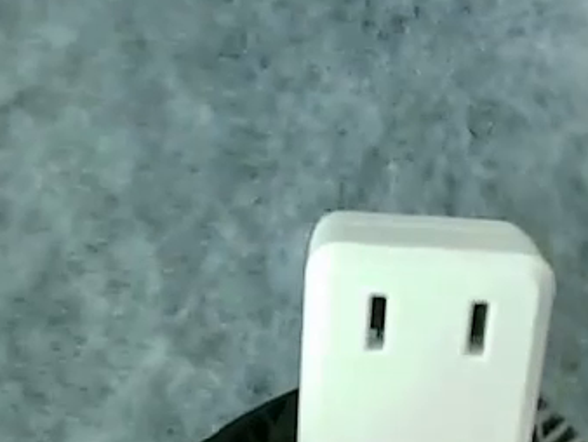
[INFO] direct distance the surface at (453, 260)–the surface at (498, 192) (cm): 4
[INFO] direct distance the surface at (456, 270)–the surface at (171, 105) (cm): 6
[INFO] direct distance the surface at (131, 11)–the surface at (23, 211) (cm): 4
[INFO] the surface at (131, 11) depth (cm): 13
[INFO] the surface at (171, 105) camera range (cm): 13
